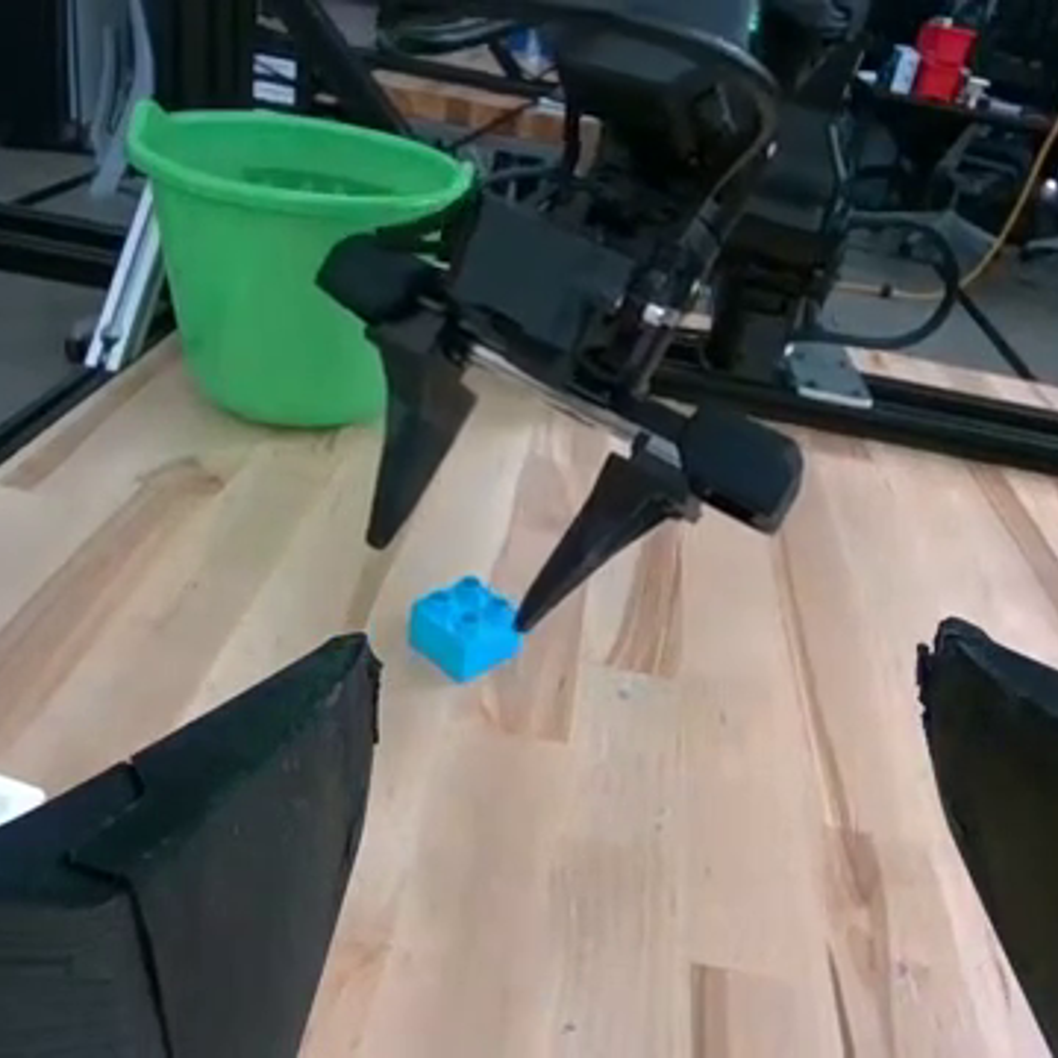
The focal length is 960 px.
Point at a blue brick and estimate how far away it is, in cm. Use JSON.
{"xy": [459, 630], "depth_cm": 36.2}
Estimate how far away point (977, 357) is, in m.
3.331
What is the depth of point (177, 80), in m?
0.539
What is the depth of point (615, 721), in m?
0.362
